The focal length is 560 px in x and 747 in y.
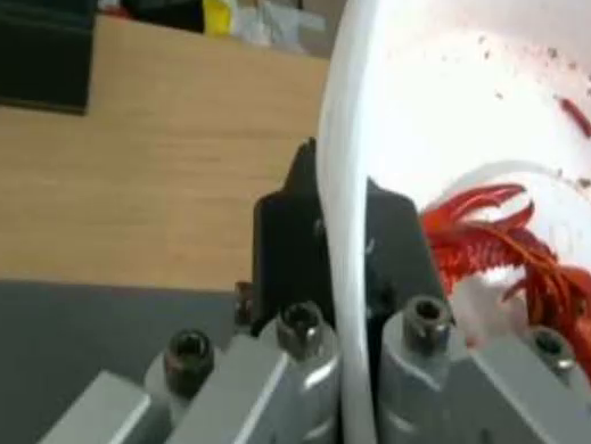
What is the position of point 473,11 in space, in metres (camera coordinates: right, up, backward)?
(0.066, 0.059, -0.206)

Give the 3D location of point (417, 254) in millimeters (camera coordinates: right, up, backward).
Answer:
(26, -5, -120)

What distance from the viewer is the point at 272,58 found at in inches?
27.78

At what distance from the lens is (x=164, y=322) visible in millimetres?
500

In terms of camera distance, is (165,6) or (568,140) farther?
(165,6)

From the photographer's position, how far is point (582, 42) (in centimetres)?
22.1

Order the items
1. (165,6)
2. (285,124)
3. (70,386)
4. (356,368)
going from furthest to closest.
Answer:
(165,6) > (285,124) > (70,386) > (356,368)

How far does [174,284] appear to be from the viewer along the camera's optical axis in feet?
1.70

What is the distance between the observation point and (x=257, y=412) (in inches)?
3.15

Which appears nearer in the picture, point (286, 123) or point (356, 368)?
point (356, 368)

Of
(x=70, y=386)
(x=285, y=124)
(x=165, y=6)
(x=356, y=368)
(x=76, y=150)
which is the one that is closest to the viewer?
(x=356, y=368)

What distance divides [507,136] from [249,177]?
16.37 inches

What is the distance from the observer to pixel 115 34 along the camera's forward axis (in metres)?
0.62

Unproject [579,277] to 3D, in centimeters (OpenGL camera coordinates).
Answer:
(9.8, -1.4, -19.7)

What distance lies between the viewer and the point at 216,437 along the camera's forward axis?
0.248 ft

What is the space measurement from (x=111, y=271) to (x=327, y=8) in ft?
5.66

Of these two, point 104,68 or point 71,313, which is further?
point 104,68

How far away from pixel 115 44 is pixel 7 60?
14.2 cm

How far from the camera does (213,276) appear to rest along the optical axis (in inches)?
21.25

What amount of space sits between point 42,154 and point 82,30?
0.332 ft

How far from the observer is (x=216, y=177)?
1.942ft

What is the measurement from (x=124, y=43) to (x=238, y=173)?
177mm

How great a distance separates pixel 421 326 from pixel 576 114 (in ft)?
0.53
